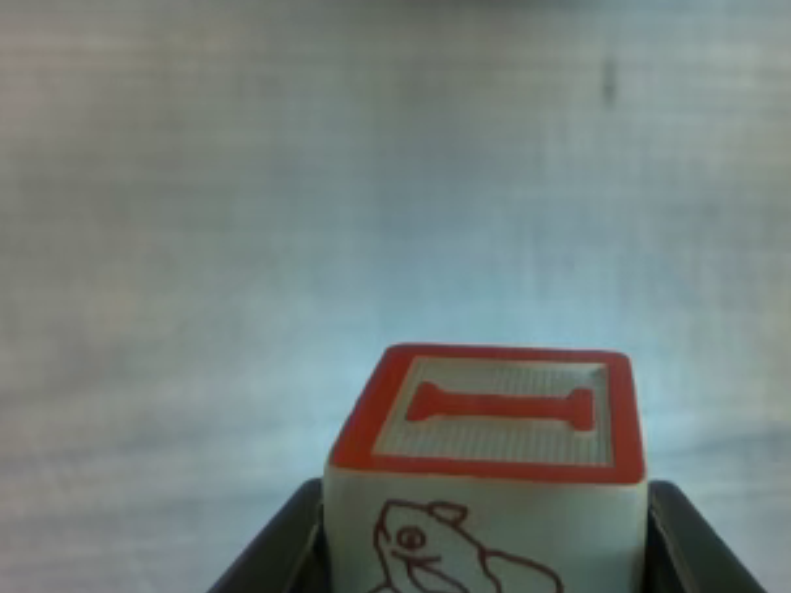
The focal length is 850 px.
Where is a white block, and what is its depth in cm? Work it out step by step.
Location: (481, 479)
Edges: (325, 518), (646, 518)
Size in the image = 646 - 325 = 321 px
Real size ≈ 3.0 cm
Depth = focal length × real size / size in the image = 850 × 3.0 / 321 = 7.9 cm
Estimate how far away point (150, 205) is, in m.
0.19
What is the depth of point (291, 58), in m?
0.18
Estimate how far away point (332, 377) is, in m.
0.20
